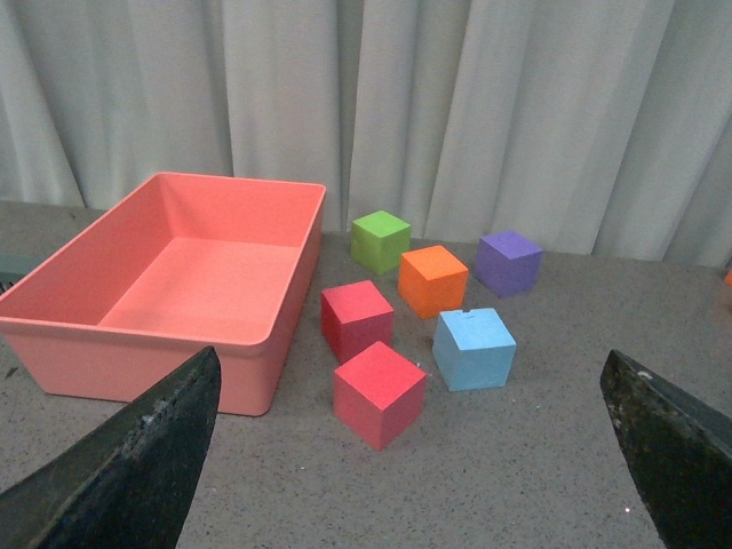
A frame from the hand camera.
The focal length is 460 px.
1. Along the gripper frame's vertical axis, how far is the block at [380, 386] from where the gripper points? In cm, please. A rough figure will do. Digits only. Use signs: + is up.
-21
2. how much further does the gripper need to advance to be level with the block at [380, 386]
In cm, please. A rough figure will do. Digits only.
21
